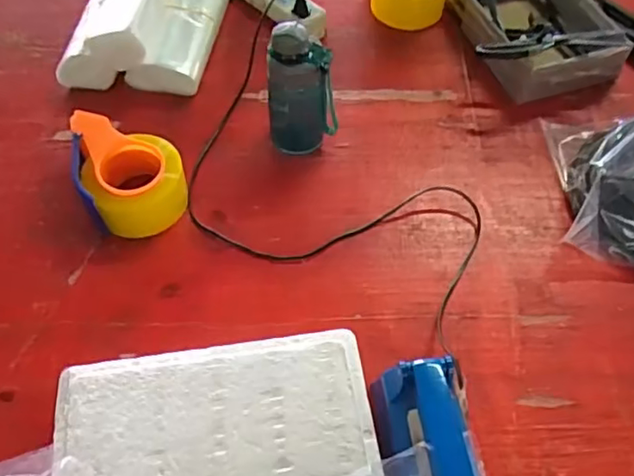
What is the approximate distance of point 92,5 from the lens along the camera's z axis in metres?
0.832

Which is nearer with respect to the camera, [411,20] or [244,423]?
[244,423]

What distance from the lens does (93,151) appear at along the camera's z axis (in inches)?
26.57

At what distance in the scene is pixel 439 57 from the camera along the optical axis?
2.888 feet

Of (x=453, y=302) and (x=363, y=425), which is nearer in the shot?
(x=363, y=425)

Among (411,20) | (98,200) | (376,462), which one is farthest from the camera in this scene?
(411,20)

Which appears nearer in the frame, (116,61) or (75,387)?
(75,387)

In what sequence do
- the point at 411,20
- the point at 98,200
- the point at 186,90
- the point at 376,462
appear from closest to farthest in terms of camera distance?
the point at 376,462, the point at 98,200, the point at 186,90, the point at 411,20

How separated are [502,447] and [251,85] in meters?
0.551

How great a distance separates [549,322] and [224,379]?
1.185 feet

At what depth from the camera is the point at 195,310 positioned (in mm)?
658

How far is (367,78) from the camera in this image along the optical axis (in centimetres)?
85.6

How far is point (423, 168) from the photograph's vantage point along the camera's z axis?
2.506 ft

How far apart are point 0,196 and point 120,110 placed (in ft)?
0.624

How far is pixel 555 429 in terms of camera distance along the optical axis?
59.7 centimetres

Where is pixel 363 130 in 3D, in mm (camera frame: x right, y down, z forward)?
(62, -144, 796)

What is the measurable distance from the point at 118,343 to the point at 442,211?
406mm

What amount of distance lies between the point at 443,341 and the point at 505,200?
0.692ft

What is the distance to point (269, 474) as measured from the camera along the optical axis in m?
0.505

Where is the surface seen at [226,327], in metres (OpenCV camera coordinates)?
(-0.101, 0.099, 0.655)

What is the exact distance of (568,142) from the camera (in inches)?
30.97

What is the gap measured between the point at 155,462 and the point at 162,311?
18.5 cm

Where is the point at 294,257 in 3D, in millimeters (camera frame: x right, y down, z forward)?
(-27, 23, 693)
